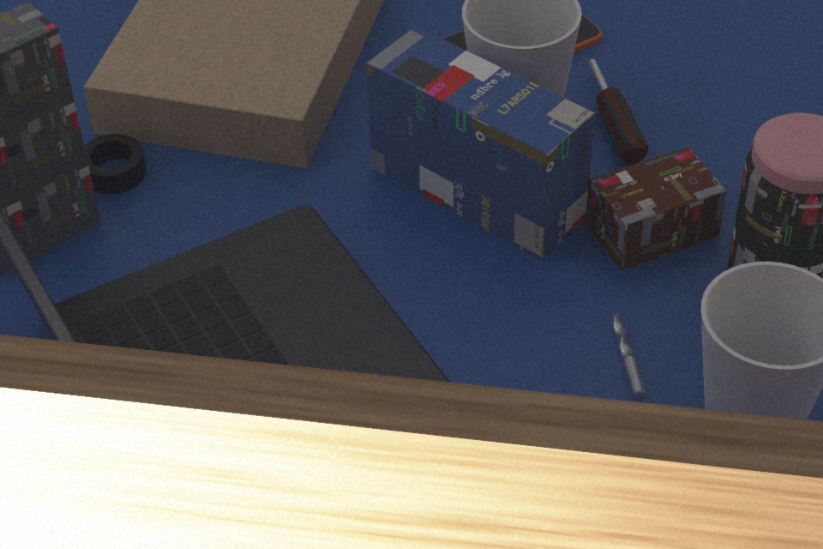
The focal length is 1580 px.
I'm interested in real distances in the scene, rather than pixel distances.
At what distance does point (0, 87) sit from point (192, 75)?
0.687 ft

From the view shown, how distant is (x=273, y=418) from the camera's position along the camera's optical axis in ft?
1.470

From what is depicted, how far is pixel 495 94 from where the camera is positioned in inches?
44.55

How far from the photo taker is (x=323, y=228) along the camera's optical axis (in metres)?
1.172

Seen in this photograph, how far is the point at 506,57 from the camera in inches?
45.91

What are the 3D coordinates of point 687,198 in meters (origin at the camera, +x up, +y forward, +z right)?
(0.055, 1.136, 0.198)

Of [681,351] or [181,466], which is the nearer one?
[181,466]

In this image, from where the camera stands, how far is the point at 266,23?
128.8 cm

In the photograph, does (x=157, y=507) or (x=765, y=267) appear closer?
(x=157, y=507)

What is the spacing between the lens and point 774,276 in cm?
101.9

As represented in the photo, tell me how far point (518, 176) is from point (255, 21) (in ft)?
0.976

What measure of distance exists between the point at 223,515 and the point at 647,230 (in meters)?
0.694

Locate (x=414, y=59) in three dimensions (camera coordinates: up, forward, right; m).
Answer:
(0.158, 1.162, 0.002)

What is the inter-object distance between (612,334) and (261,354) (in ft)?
0.805

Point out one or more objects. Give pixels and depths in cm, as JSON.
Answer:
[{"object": "box", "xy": [480, 141], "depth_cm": 112.6}]

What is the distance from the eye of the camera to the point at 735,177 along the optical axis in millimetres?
1220

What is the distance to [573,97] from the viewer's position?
129.2cm

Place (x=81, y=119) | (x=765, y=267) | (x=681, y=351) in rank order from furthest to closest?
1. (x=81, y=119)
2. (x=681, y=351)
3. (x=765, y=267)
